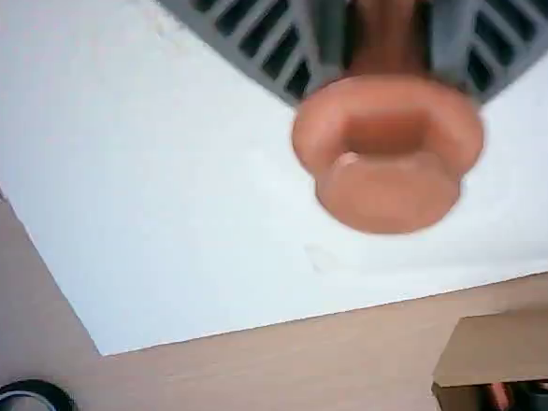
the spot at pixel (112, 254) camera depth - 265 mm.
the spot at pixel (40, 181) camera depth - 265 mm.
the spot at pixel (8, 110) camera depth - 269 mm.
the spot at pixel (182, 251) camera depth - 277 mm.
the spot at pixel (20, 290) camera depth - 241 mm.
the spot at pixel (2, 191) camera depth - 255 mm.
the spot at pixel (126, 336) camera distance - 251 mm.
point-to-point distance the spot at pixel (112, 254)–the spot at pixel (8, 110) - 114 mm.
